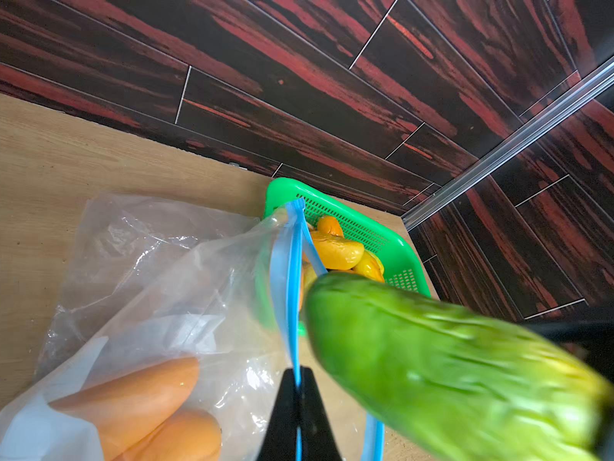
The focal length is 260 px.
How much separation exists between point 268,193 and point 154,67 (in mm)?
236

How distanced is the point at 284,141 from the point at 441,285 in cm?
60.2

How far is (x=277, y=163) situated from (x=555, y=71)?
58.7 centimetres

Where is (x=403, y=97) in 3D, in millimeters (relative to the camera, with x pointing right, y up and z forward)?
(185, 239, 511)

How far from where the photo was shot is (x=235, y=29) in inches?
13.85

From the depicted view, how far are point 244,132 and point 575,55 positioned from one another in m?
0.66

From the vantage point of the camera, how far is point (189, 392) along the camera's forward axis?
0.26 meters

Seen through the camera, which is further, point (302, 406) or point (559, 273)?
point (559, 273)

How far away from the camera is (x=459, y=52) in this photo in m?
0.47

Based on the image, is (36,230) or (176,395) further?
(36,230)

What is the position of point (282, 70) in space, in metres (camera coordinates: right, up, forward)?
(-0.041, 0.239, 0.413)

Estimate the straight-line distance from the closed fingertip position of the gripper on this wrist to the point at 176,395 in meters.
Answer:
0.21

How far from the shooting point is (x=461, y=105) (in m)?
0.56

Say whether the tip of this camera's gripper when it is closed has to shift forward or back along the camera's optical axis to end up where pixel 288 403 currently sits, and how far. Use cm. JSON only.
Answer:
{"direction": "back", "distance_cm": 2.0}

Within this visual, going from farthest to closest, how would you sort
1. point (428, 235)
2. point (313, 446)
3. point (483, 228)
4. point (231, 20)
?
point (428, 235), point (483, 228), point (231, 20), point (313, 446)

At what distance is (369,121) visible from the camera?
0.54 meters

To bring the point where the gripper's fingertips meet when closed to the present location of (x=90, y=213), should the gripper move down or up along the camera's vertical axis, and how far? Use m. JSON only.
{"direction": "up", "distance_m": 0.072}

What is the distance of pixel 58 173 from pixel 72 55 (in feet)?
0.48

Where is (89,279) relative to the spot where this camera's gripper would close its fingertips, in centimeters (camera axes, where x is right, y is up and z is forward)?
(-25.5, -0.3, 19.7)

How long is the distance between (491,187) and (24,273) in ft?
3.08

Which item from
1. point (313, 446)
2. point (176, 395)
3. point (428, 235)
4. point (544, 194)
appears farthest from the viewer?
point (428, 235)

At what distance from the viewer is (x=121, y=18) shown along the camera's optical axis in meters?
0.31

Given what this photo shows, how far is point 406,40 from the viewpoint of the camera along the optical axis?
1.398 feet

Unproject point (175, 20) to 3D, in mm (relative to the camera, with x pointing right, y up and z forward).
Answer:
(-170, 253, 327)

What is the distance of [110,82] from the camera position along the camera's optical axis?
0.36m

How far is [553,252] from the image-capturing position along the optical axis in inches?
23.81

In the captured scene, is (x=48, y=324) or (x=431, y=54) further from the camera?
(x=431, y=54)
